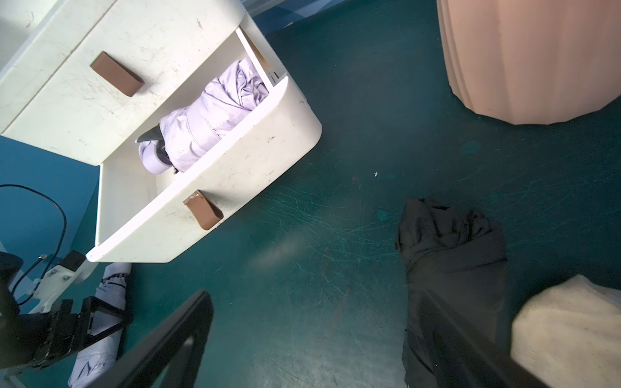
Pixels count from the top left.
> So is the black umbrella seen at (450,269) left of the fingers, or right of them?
Right.
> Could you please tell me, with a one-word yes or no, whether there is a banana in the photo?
No
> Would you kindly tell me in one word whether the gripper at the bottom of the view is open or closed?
Open
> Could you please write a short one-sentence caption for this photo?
A white drawer unit with brown handles stands on a dark green surface near a black folded fabric item.
